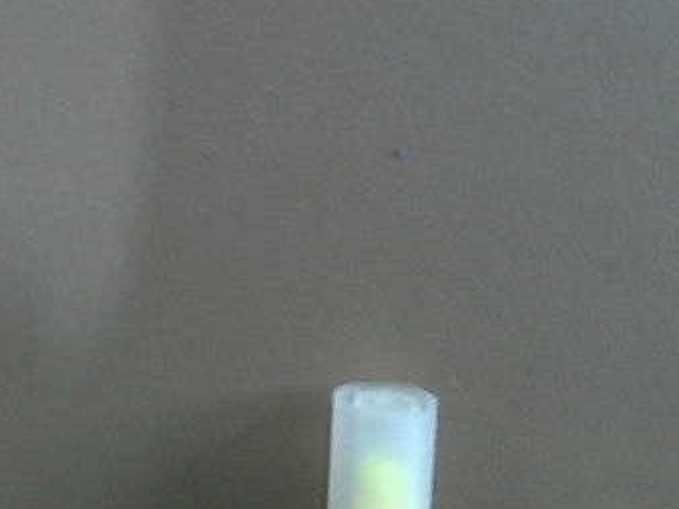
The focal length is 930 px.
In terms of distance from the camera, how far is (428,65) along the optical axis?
0.469 ft

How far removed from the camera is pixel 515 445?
0.155 m

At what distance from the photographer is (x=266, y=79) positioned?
140 millimetres

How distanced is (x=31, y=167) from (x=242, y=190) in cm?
3.3

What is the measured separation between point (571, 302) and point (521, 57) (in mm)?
39

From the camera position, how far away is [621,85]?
147 millimetres

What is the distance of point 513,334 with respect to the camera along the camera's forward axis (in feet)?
0.497

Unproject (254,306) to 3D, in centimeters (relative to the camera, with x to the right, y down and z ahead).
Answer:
(-1.3, 0.8, 14.6)

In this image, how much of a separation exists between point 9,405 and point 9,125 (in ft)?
0.144

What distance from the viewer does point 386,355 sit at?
0.150 metres

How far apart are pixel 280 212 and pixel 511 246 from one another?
0.036 metres

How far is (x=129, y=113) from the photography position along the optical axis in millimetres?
138

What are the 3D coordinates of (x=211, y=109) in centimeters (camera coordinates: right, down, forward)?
(-1.9, -2.2, 14.0)

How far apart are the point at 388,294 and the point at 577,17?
51 mm

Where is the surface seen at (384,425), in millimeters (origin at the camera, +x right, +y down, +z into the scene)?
(7, 26, 146)

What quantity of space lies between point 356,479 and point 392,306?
0.088 ft

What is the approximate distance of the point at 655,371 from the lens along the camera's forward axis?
15.6 cm

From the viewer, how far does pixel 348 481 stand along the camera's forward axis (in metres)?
0.146
